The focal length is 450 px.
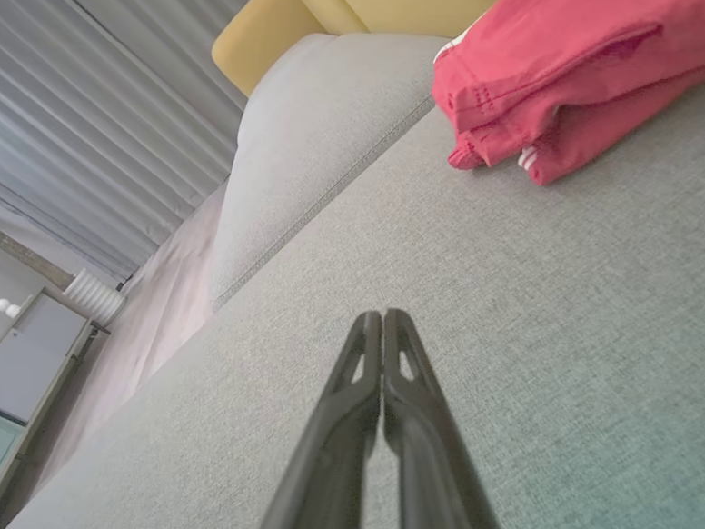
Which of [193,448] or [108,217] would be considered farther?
[108,217]

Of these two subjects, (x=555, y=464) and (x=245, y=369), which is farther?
(x=245, y=369)

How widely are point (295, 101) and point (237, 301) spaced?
29.93 inches

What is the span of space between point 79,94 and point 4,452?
8.185 feet

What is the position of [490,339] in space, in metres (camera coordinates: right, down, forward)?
(0.058, 0.032, 0.184)

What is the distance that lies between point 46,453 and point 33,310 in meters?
0.873

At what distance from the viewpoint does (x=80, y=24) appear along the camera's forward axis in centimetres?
317.5

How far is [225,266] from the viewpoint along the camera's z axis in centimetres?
68.4

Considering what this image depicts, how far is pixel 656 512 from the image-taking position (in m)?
0.114

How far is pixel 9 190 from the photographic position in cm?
357.1

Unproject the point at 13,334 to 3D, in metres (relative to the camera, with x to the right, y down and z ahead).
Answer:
(-1.826, 0.382, 2.462)

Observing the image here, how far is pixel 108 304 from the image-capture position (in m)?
3.275

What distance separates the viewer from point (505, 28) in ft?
0.789

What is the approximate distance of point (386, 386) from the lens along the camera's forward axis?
81 millimetres

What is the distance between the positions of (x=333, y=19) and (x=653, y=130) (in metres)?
1.886

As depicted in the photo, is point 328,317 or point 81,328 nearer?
point 328,317

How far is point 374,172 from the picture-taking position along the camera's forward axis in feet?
1.340

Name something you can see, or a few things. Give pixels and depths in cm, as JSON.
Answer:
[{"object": "garment", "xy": [640, 34], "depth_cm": 17.1}]
